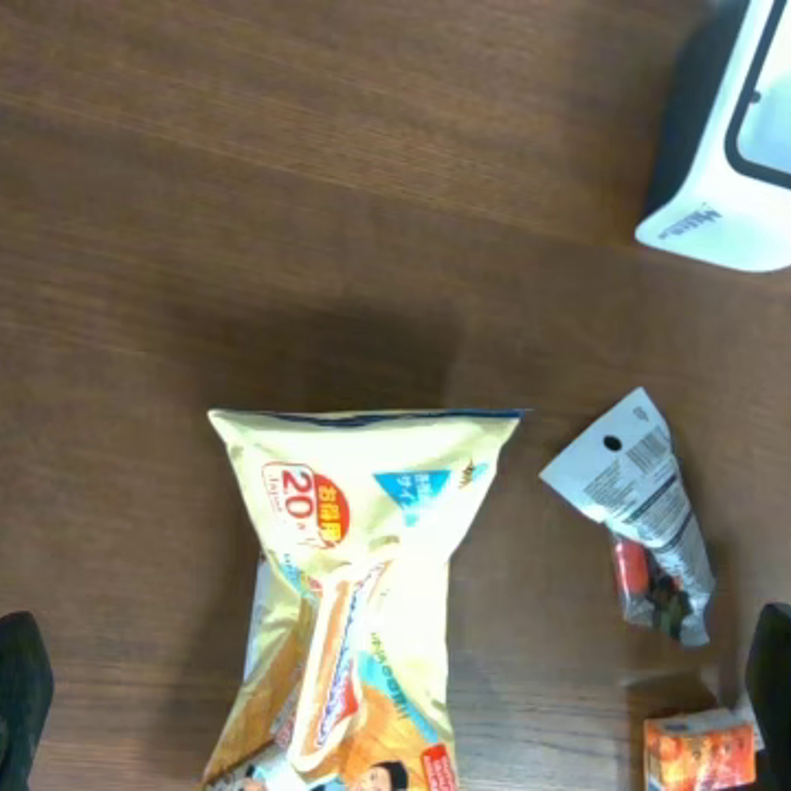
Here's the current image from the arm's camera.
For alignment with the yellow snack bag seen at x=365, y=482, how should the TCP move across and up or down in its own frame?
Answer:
left 15 millimeters, down 84 millimeters
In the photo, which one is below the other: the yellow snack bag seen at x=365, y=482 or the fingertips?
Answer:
the fingertips
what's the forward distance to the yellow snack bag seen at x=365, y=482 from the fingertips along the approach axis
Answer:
171 millimeters
